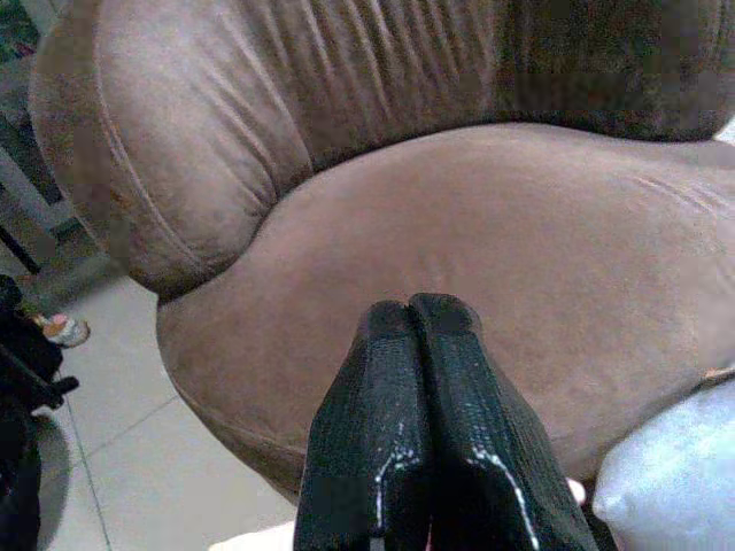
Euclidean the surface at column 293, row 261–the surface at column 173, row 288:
150 millimetres
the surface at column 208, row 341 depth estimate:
513 millimetres
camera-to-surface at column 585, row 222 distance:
500 millimetres
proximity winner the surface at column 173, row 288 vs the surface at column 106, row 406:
the surface at column 173, row 288
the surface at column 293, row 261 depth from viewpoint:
553 millimetres
